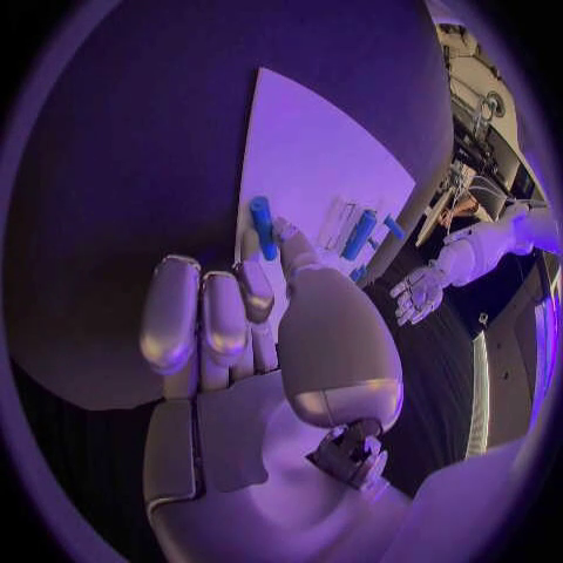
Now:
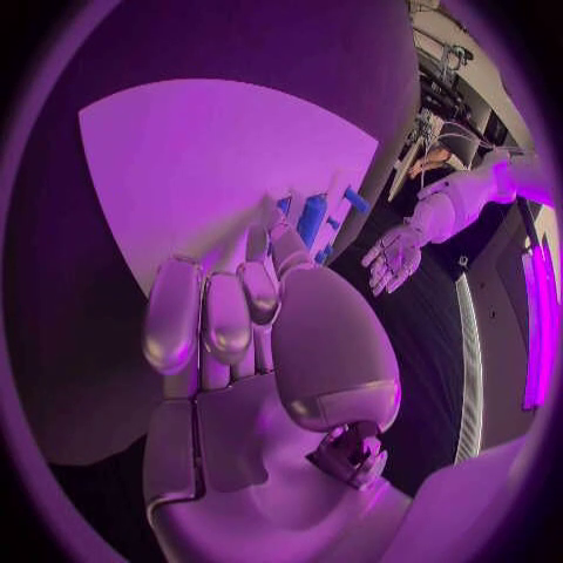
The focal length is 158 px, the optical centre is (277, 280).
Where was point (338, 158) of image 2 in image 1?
[384, 188]
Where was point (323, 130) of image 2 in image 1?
[378, 163]
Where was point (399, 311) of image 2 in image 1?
[414, 356]
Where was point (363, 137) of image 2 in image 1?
[404, 175]
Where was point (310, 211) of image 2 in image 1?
[364, 222]
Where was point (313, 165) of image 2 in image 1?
[367, 188]
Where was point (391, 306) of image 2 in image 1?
[406, 349]
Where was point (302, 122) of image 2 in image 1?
[367, 152]
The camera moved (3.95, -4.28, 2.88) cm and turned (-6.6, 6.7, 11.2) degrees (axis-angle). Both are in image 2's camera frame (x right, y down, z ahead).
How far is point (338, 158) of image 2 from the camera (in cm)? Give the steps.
Same point in image 1: (384, 188)
Lens distortion: too large to triangulate
Estimated depth ≈ 17.4 cm
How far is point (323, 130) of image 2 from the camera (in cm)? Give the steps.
Same point in image 1: (378, 163)
Lens distortion: too large to triangulate
Estimated depth ≈ 12.6 cm
